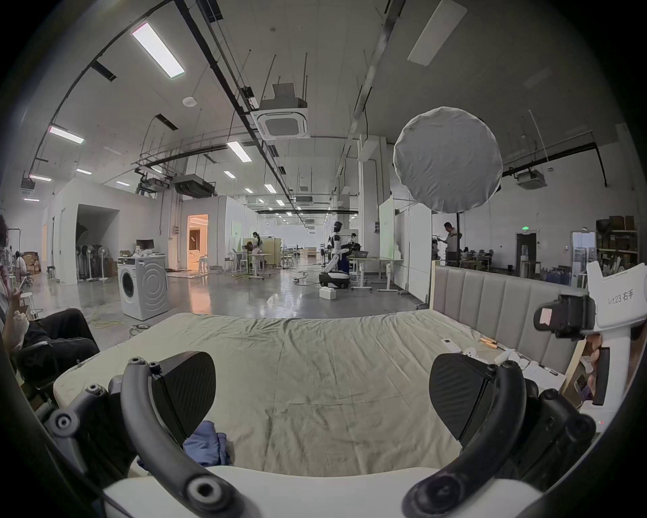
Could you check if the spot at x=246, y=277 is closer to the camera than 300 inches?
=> yes
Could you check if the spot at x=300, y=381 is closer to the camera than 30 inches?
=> yes
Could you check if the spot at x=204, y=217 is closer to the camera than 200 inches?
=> no
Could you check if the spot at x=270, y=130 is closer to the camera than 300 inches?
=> yes
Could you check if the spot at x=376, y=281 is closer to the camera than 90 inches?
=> no
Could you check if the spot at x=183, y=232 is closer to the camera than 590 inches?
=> yes
